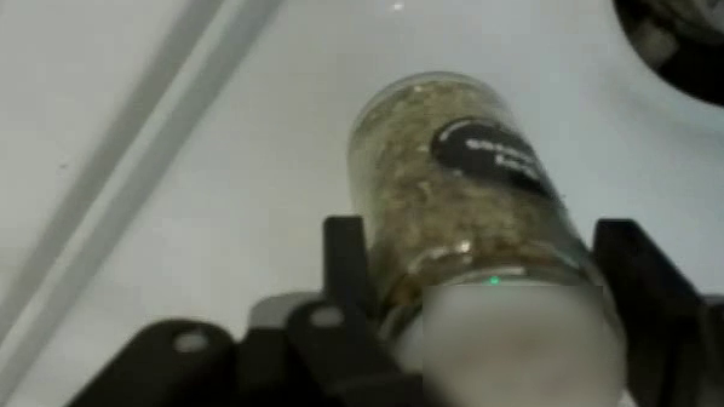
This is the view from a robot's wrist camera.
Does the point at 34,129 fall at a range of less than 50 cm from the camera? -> yes
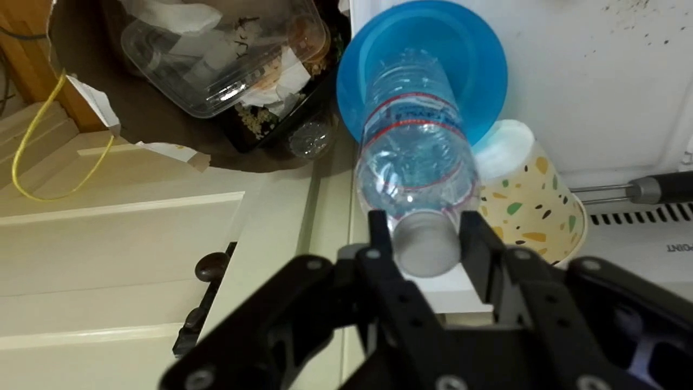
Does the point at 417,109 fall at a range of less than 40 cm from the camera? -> yes
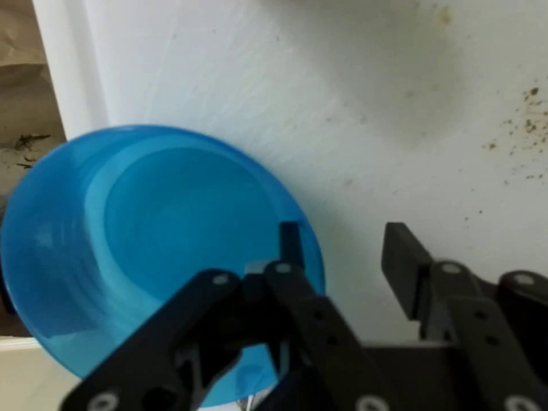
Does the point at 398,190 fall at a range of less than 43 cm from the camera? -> yes
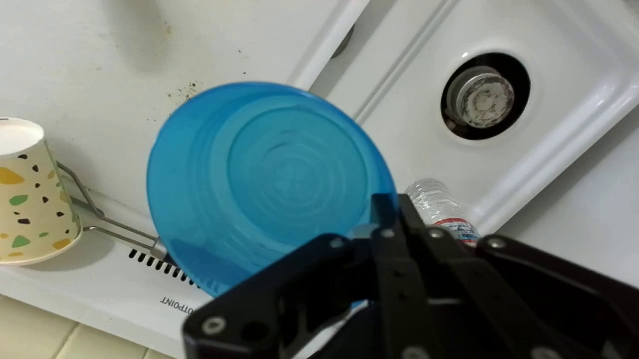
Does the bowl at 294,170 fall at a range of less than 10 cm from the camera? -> no
